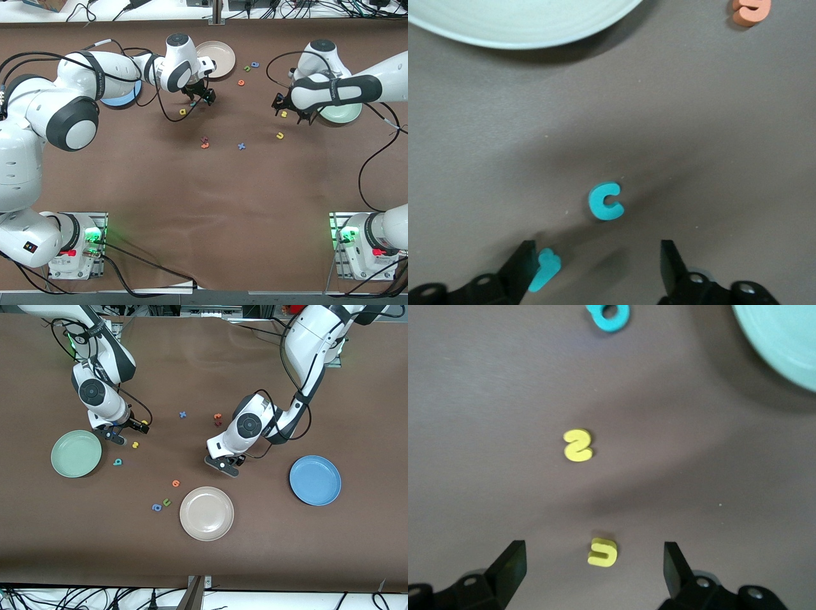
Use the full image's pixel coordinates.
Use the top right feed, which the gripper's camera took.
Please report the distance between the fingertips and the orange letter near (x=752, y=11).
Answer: 19.5 centimeters
